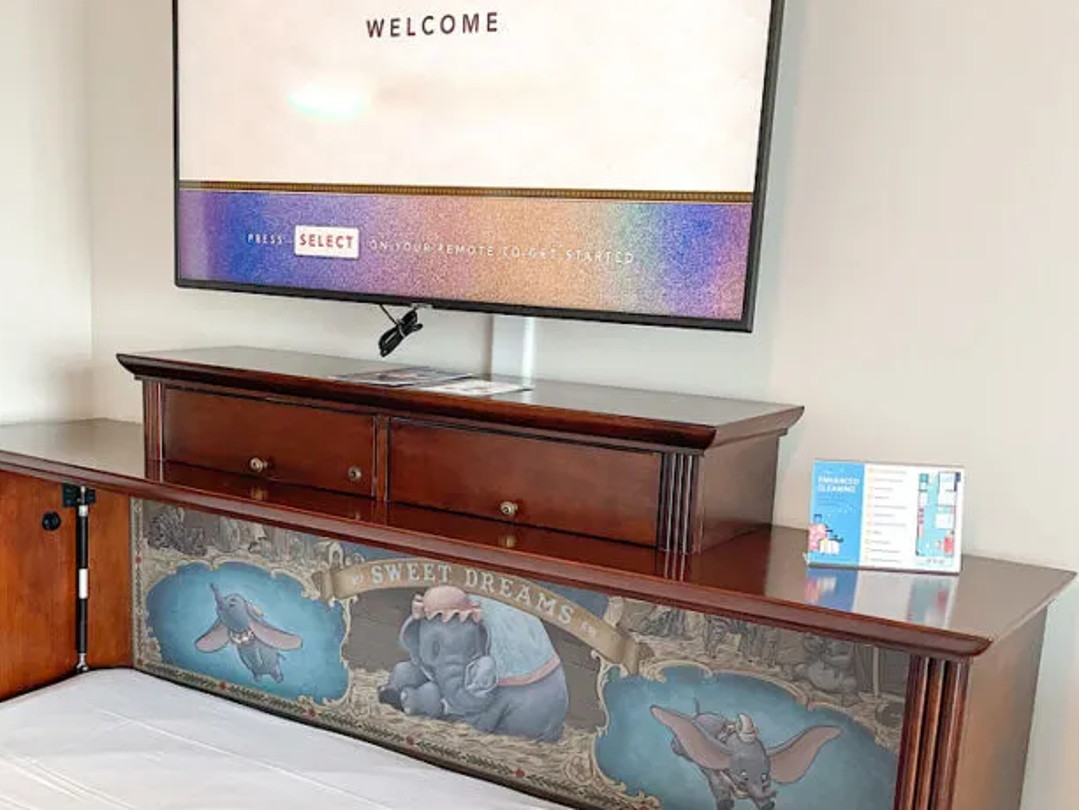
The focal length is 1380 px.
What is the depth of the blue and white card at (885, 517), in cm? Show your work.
Endpoints: (809, 517), (962, 517)
Actual size: about 22.1 cm
Apparent size = 962 - 809 = 153 px
Distance from the camera = focal length * actual size / apparent size = 1380 * 22.1 / 153 = 199.3 cm
